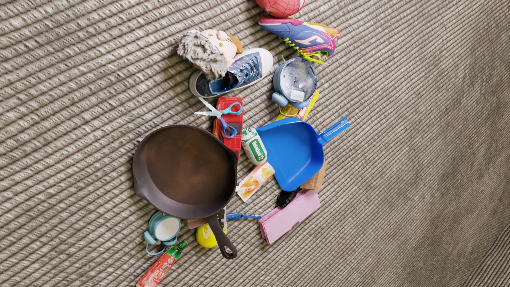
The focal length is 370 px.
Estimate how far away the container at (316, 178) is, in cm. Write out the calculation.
Edges: (326, 161), (301, 188)
Actual span: about 11.6 cm
Span in pixels = sqrt((326 - 301)^2 + (188 - 161)^2) = 37 px
Depth = focal length * actual span / span in pixels = 370 * 11.6 / 37 = 116.0 cm
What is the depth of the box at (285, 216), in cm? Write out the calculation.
Edges: (261, 234), (317, 192)
Actual span: about 22.0 cm
Span in pixels = sqrt((317 - 261)^2 + (234 - 192)^2) = 70 px
Depth = focal length * actual span / span in pixels = 370 * 22.0 / 70 = 116.3 cm
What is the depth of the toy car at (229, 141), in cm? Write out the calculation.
Edges: (242, 102), (237, 162)
Actual span: about 15.0 cm
Span in pixels = sqrt((242 - 237)^2 + (162 - 102)^2) = 60 px
Depth = focal length * actual span / span in pixels = 370 * 15.0 / 60 = 92.5 cm
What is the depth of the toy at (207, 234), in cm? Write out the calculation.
Edges: (200, 225), (210, 248)
Actual span: about 6.5 cm
Span in pixels = sqrt((210 - 200)^2 + (248 - 225)^2) = 25 px
Depth = focal length * actual span / span in pixels = 370 * 6.5 / 25 = 96.2 cm
